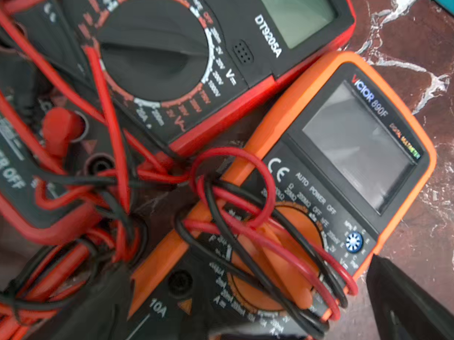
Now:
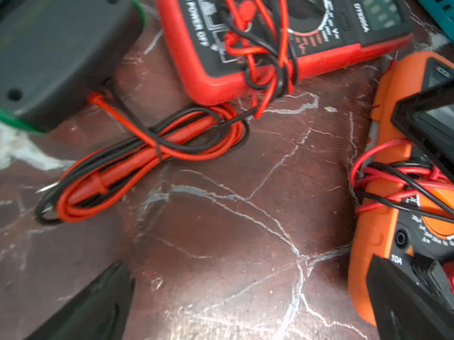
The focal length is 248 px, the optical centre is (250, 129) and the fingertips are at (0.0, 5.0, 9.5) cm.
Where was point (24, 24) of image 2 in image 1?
out of view
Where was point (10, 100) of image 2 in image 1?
out of view
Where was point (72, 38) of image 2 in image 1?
out of view
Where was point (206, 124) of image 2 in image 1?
[80, 254]
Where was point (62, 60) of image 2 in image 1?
out of view
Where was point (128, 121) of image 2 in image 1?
out of view
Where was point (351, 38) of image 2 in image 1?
[256, 73]
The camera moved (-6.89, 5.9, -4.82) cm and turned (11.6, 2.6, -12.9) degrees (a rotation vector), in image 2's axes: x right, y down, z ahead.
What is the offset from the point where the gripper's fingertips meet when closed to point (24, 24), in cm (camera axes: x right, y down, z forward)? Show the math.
Same point in image 1: out of view, so can't triangulate
Estimated depth: about 10.6 cm
Right of the camera: about -9.7 cm
Down from the camera: about -4.2 cm
From the fingertips = (right, down, depth) - fingertips = (-9.7, -4.2, 10.6) - (0.0, 5.0, 9.5) = (-9.7, -9.2, 1.1) cm
Between the fingers? no
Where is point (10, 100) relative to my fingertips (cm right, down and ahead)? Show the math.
Same point in image 1: out of view, so can't triangulate
Estimated depth: about 9.9 cm
Right of the camera = (x - centre x) * depth / focal length = (10 - 250) * 9.9 / 248 = -9.6 cm
Down from the camera = (y - centre y) * depth / focal length = (100 - 129) * 9.9 / 248 = -1.2 cm
From the fingertips = (right, down, depth) - fingertips = (-9.6, -1.2, 9.9) - (0.0, 5.0, 9.5) = (-9.6, -6.2, 0.4) cm
Between the fingers? no
